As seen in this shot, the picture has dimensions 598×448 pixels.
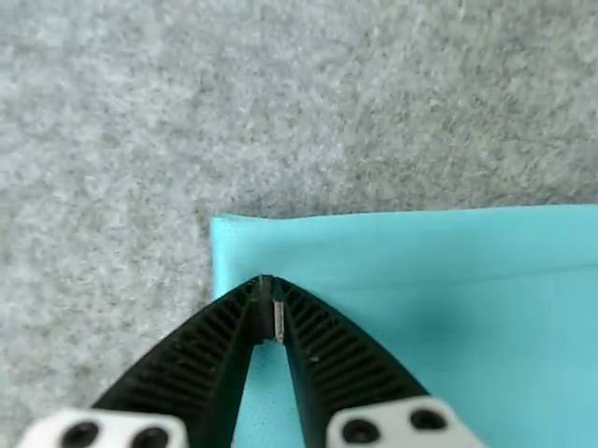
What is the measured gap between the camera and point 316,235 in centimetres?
11.6

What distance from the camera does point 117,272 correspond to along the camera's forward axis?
127mm

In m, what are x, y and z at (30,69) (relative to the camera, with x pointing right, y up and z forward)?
(-0.069, 0.040, 0.113)

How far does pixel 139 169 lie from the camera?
0.120 m

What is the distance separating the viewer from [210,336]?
100 mm

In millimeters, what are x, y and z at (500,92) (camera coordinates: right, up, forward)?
(60, 36, 122)

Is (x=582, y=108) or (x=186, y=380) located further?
(x=582, y=108)

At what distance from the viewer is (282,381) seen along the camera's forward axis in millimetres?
125

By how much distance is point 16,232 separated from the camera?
12.2 cm

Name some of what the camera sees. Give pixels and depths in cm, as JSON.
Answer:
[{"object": "teal shirt", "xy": [420, 280], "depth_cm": 12.1}]

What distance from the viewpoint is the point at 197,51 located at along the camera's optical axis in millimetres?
115

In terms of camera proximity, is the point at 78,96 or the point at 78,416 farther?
the point at 78,96

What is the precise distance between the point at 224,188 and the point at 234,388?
0.055 meters

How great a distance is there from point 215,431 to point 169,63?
9.1cm

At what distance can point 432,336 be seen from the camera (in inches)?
4.91

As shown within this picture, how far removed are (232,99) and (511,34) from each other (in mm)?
79

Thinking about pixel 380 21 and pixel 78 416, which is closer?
pixel 78 416

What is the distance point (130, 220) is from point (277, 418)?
73mm
